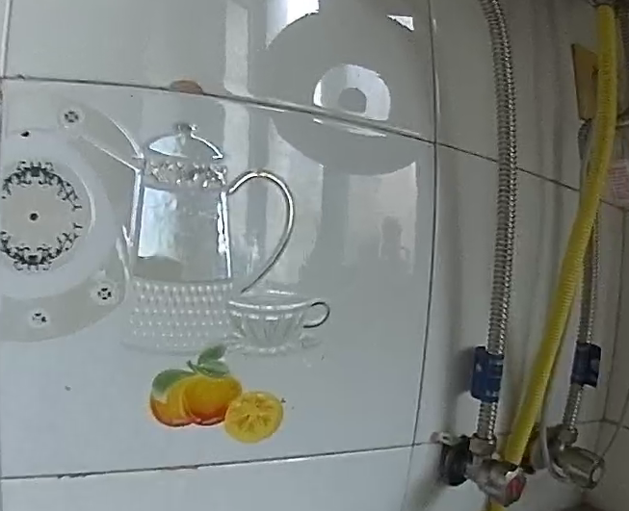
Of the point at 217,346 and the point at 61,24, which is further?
the point at 217,346

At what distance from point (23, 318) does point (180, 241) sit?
0.110 m

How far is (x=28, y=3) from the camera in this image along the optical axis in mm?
320

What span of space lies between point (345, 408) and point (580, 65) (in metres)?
0.477

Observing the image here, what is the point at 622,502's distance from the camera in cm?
60.9

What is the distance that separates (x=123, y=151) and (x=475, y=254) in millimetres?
310

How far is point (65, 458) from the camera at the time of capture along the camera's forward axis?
33.2cm

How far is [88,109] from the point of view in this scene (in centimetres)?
34.1

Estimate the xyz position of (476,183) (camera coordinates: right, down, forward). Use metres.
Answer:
(0.145, -0.068, 0.516)

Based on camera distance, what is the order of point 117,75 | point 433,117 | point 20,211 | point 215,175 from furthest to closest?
point 433,117 > point 215,175 > point 117,75 > point 20,211

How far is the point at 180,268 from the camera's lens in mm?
373

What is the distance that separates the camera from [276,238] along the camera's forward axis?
0.409 metres

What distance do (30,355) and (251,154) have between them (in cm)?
19.6

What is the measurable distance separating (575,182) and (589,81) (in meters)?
0.127

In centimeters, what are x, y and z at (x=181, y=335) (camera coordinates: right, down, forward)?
(-8.5, 5.1, 37.3)

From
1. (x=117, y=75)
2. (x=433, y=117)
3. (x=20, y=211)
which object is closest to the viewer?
(x=20, y=211)

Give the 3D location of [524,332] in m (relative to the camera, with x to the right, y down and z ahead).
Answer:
(0.208, 0.064, 0.557)

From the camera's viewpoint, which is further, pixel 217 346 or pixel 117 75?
pixel 217 346

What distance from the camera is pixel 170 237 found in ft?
1.211

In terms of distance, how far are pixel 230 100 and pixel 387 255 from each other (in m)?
0.166

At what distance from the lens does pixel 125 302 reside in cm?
35.3

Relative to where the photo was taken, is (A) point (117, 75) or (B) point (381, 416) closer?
(A) point (117, 75)

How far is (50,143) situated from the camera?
32.8cm
